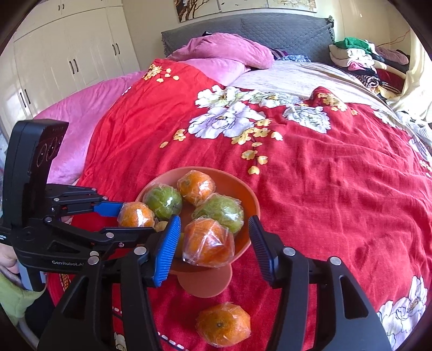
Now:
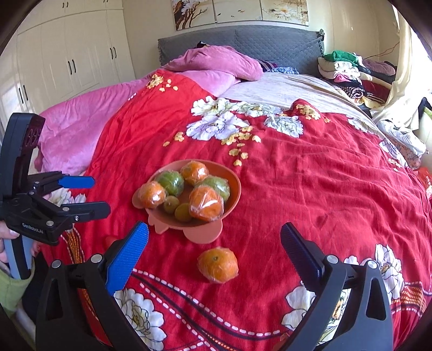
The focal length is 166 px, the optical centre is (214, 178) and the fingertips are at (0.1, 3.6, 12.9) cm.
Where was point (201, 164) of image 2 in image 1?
[204, 175]
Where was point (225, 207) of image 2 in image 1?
[236, 244]
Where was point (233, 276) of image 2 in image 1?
[243, 339]
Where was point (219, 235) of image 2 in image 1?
[228, 286]
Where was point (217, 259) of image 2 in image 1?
[221, 326]
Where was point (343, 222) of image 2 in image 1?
[385, 255]
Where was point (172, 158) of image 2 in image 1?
[170, 165]
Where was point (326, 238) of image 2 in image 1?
[367, 284]
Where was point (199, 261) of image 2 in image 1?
[199, 322]
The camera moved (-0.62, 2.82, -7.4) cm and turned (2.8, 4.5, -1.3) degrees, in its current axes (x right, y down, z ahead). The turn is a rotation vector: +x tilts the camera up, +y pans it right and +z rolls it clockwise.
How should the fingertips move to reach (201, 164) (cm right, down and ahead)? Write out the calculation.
In image 1: (204, 175)
Lens distortion: small
Corrected for the turn = (204, 175) rotated by (-2.8, -4.5, 1.3) degrees = (191, 183)
Shift in y = 183 − 164 = 19 px
Pixels from centre = 183 − 178 = 5 px
Depth = (focal length × move down − pixels from centre × move ahead) ÷ shift = (166 × 2.82 − 5 × (-7.4)) ÷ 19 = (468.12 − (-37)) ÷ 19 = 505.12 ÷ 19 = 26.6 cm
Right of the camera = (x − centre x) × depth ÷ focal length = (201 − 214) × 26.6 ÷ 166 = -2.1 cm
Down from the camera = (y − centre y) × depth ÷ focal length = (164 − 178) × 26.6 ÷ 166 = -2.2 cm
Offset = (right, down, depth) − fingertips = (-2.1, -2.2, 26.6) − (0.1, 3.6, 12.9) = (-2.2, -5.8, 13.7) cm
Is that point where the fingertips would close? no
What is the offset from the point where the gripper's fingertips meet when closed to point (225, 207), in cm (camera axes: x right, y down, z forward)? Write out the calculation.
In image 1: (236, 244)
Lens distortion: small
Corrected for the turn = (236, 244) rotated by (-2.8, -4.5, 1.3) degrees = (222, 253)
Shift in y = 253 − 207 = 46 px
Pixels from centre = 253 − 178 = 75 px
Depth = (focal length × move down − pixels from centre × move ahead) ÷ shift = (166 × 2.82 − 75 × (-7.4)) ÷ 46 = (468.12 − (-555)) ÷ 46 = 1023.12 ÷ 46 = 22.2 cm
Right of the camera = (x − centre x) × depth ÷ focal length = (225 − 214) × 22.2 ÷ 166 = 1.5 cm
Down from the camera = (y − centre y) × depth ÷ focal length = (207 − 178) × 22.2 ÷ 166 = 3.9 cm
Offset = (right, down, depth) − fingertips = (1.5, 3.9, 22.2) − (0.1, 3.6, 12.9) = (1.4, 0.3, 9.3) cm
Is that point where the fingertips would close? no
